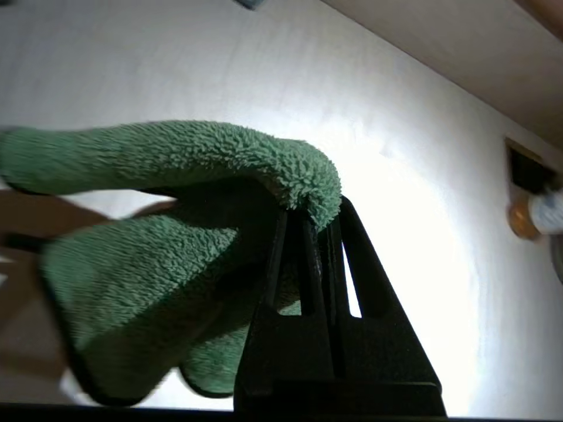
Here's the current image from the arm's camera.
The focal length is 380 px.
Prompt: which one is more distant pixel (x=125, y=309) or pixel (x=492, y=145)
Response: pixel (x=492, y=145)

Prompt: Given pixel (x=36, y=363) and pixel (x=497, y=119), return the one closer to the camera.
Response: pixel (x=36, y=363)

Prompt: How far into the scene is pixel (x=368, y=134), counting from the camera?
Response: 52.7 cm

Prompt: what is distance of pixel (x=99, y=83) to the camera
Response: 35.3 cm

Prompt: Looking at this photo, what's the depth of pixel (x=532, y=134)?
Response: 77.5 cm

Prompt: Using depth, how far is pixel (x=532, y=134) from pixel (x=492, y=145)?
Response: 16.2 cm

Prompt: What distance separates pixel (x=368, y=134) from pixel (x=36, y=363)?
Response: 44.9 cm

